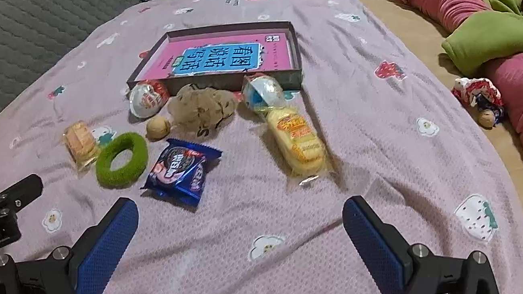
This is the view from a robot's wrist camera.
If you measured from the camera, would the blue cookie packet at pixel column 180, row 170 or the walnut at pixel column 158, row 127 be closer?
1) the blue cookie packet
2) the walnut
1)
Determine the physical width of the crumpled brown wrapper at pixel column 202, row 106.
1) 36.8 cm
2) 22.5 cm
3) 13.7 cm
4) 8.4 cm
4)
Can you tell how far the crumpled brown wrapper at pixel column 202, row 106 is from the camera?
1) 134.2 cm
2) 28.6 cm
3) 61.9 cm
2)
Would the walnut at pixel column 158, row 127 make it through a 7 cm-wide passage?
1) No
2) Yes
2)
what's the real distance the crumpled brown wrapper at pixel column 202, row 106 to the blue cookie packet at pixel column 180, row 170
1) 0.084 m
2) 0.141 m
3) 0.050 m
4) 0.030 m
1)
